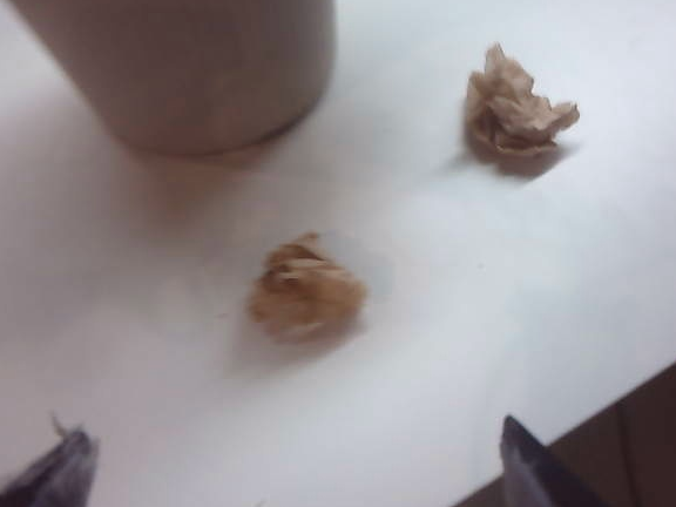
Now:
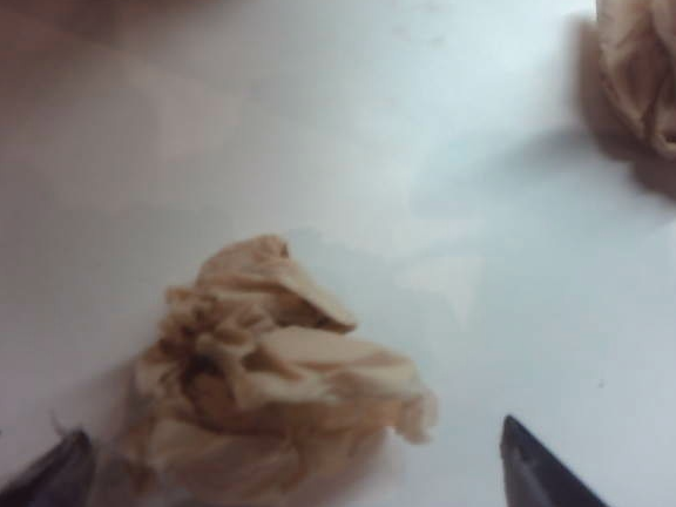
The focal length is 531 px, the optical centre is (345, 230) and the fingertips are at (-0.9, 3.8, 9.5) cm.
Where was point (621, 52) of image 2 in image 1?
[475, 112]
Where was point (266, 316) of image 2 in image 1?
[291, 255]
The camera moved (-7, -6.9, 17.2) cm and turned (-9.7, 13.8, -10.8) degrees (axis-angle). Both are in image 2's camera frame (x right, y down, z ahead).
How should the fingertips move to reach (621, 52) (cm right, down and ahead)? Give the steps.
Match in image 1: (475, 112)
Lens distortion: small
Corrected for the turn = (475, 112) rotated by (9.7, -13.8, 10.8) degrees = (377, 35)
Disparity in x = 377 − 621 = -244 px
Pixels from centre = 377 − 345 = 32 px
Depth = (focal length × move right − pixels from centre × move ahead) / disparity = (531 × (-7) − 32 × 17.2) / (-244) = (-3717 − 550.4) / (-244) = -4267.4 / (-244) = 17.5 cm
Right of the camera = (x − centre x) × depth / focal length = (621 − 345) × 17.5 / 531 = 9.1 cm
Down from the camera = (y − centre y) × depth / focal length = (52 − 230) × 17.5 / 531 = -5.9 cm
Offset = (right, down, depth) − fingertips = (9.1, -5.9, 17.5) − (-0.9, 3.8, 9.5) = (10.0, -9.7, 8.0) cm
Between the fingers? no
